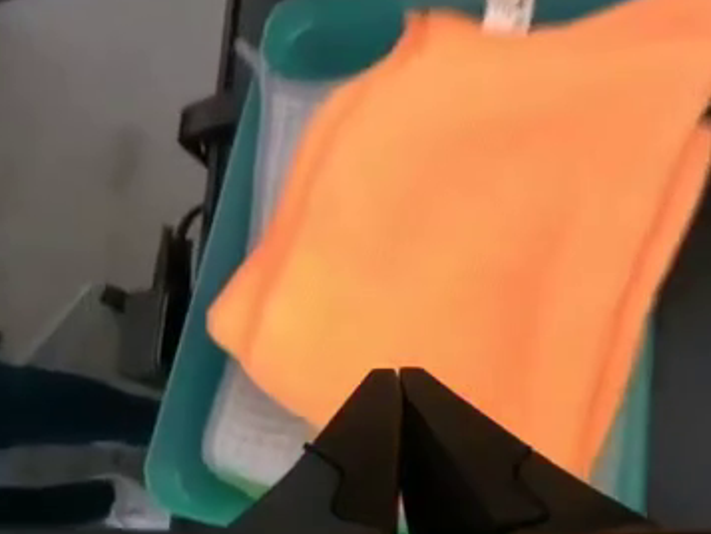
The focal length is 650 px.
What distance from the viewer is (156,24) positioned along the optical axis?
1.781 m

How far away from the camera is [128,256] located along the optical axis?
4.912 ft

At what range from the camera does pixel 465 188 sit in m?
0.256

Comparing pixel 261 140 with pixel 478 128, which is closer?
pixel 478 128

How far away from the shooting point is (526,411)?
8.92 inches

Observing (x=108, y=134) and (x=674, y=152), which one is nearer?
(x=674, y=152)

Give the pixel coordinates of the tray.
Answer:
(289, 64)

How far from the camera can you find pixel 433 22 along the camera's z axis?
0.901 ft

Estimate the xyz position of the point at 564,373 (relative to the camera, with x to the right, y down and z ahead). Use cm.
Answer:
(7.3, 3.7, 22.7)

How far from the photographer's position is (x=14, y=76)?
191.5 centimetres

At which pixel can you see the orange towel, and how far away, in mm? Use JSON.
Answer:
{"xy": [488, 220], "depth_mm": 251}

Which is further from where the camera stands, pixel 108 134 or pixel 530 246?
pixel 108 134

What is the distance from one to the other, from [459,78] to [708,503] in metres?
0.194

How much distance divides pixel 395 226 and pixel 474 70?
7.1 centimetres

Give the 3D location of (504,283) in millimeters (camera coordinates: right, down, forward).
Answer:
(55, 6, 243)

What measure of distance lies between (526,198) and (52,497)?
37.32 inches

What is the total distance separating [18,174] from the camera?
173.9 centimetres

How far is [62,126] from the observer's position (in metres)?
1.752

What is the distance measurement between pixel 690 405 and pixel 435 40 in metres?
0.184
